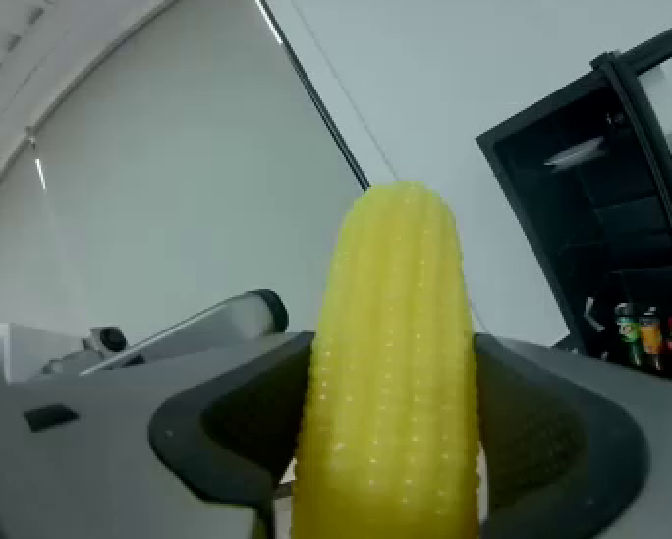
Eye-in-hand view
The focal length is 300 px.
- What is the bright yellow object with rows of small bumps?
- It is a corn cob, possibly a toy one.
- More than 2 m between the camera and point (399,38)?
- no
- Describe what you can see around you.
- An object is held up close between two dark-padded gripper jaws. Behind it are pale walls and a large light panel or blind, with part of a robotic-looking device at the left. On the right is an open dark cabinet-like unit with a few colourful containers inside.
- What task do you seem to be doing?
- Picking up and holding a corn cob.
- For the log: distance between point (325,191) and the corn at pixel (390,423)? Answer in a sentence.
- The straight-line distance between point (325,191) and the corn at pixel (390,423) is 1.339 m.
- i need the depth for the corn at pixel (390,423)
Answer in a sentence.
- The depth of the corn at pixel (390,423) is 0.077 m.
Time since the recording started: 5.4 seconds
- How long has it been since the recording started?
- It has been 5.4 seconds since the recording started.
